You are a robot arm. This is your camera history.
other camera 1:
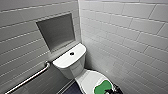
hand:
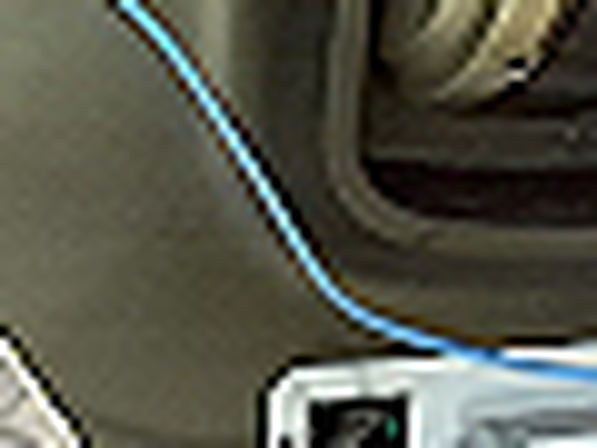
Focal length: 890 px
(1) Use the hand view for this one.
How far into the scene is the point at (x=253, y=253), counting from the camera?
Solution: Approx. 282 mm
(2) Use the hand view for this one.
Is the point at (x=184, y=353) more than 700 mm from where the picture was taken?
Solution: No
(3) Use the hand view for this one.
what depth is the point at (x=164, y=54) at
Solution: Approx. 261 mm
